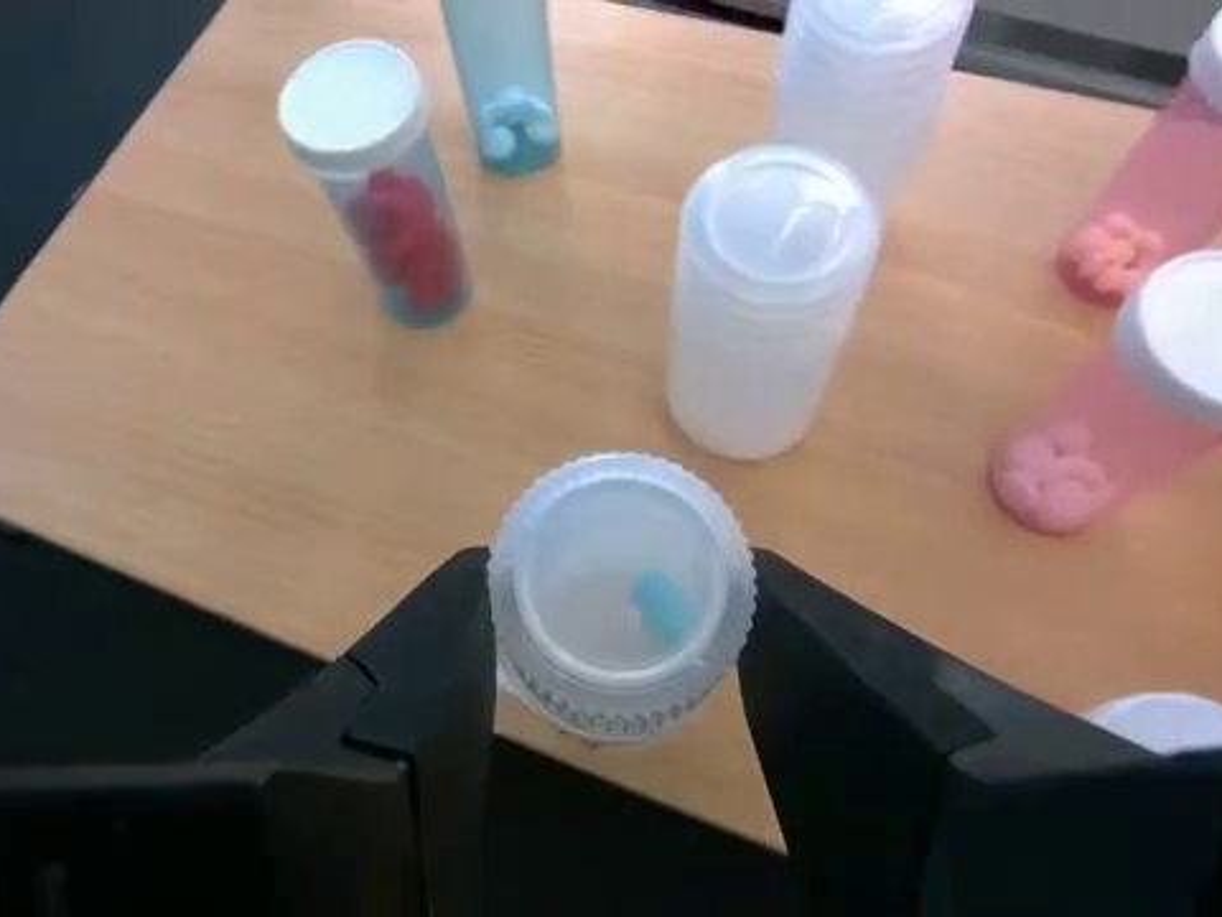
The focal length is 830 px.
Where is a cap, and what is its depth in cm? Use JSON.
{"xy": [619, 571], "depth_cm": 10.9}
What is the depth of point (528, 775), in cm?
20.2
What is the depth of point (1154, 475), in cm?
13.8
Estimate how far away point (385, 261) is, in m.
0.182
